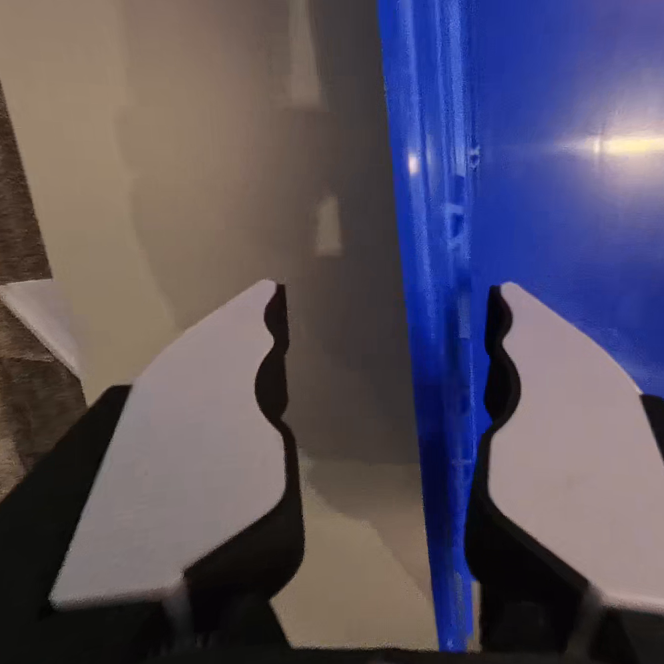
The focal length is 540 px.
The distance from the camera to the surface at (384, 163) is one hundred eighty-three millimetres.
Seen from the camera, the surface at (557, 580) lies at a depth of sixty-three millimetres.
Between the surface at (558, 484) and the blue bin wall @ (435, 95), the one that comes first in depth is the surface at (558, 484).
The depth of the surface at (562, 453) is seventy-seven millimetres.
From the viewpoint of this photo, the surface at (165, 362) is one hundred two millimetres away.
The z-distance from the camera to the surface at (17, 472) is one thousand four hundred fifty-nine millimetres.
The estimated depth of the surface at (496, 255) from the camera is one hundred eighty-eight millimetres.
